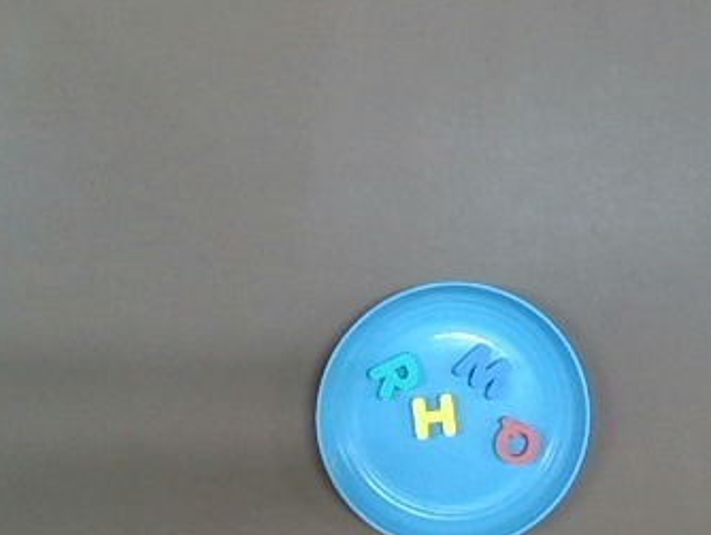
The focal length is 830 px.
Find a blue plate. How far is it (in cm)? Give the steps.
Pixel: (454, 393)
Edge pixels: (318, 417), (588, 417)
Size in pixels = 588 − 318 = 270 px
Actual size ≈ 19.7 cm
Distance = focal length × actual size / size in pixels = 830 × 19.7 / 270 = 60.6 cm
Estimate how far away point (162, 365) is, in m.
0.61
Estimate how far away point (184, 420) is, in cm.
61.3
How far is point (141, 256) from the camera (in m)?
0.60
